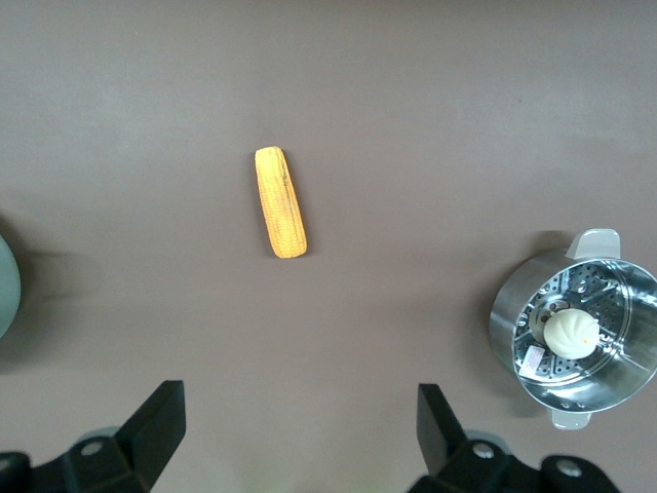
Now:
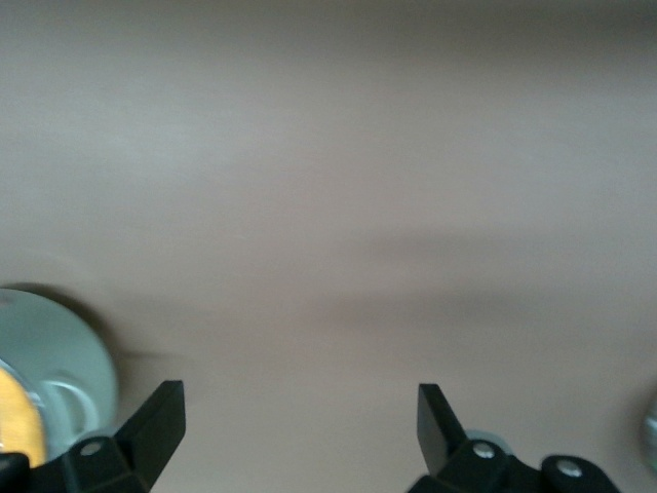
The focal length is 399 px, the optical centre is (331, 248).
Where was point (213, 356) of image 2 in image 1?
[108, 255]
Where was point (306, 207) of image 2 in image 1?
[182, 121]
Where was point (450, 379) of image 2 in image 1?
[317, 276]
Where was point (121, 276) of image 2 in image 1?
[22, 182]
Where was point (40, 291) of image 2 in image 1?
out of view
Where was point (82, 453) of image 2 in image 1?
on the gripper
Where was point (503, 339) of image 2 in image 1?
[362, 240]
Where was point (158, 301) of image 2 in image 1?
[56, 205]
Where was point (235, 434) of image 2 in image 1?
[132, 326]
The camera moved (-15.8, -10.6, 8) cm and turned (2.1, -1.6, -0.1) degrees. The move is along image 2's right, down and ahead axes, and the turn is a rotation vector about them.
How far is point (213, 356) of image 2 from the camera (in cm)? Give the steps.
Match in image 1: (108, 255)
Lens distortion: small
Without the rotation = (108, 255) rotated by (-2.1, 1.6, 0.1) degrees = (122, 269)
Parallax in x = 122 - 213 = -91 px
Pixels from centre = 122 - 331 = -209 px
Depth = (focal length * move right - pixels from centre * move ahead) / parallax = (399 * (-15.8) - (-209) * 8) / (-91) = (-6304.2 - (-1672)) / (-91) = -4632.2 / (-91) = 50.9 cm
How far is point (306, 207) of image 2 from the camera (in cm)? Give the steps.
Match in image 1: (182, 121)
Lens distortion: small
Without the rotation = (182, 121) rotated by (-2.1, 1.6, 0.1) degrees = (196, 138)
Parallax in x = 196 - 306 = -110 px
Pixels from centre = 196 - 331 = -135 px
Depth = (focal length * move right - pixels from centre * move ahead) / parallax = (399 * (-15.8) - (-135) * 8) / (-110) = (-6304.2 - (-1080)) / (-110) = -5224.2 / (-110) = 47.5 cm
